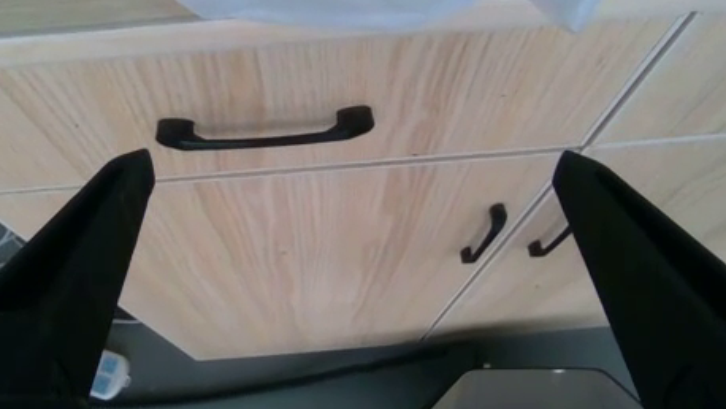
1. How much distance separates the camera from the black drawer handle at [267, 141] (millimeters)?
299 millimeters.
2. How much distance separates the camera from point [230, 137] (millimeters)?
318 millimeters.
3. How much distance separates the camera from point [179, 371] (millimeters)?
999 millimeters.
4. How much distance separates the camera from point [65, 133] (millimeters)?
295 millimeters.
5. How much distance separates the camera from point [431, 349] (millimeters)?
1056 millimeters.
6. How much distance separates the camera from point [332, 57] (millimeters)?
266 millimeters.
